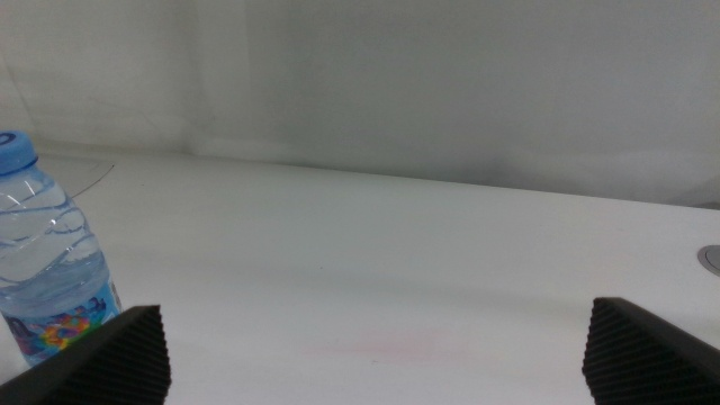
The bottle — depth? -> around 29.6 centimetres
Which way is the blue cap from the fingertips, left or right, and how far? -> left 18.3 centimetres
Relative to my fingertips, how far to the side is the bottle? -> left 18.0 centimetres
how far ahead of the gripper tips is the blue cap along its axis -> around 15.2 centimetres
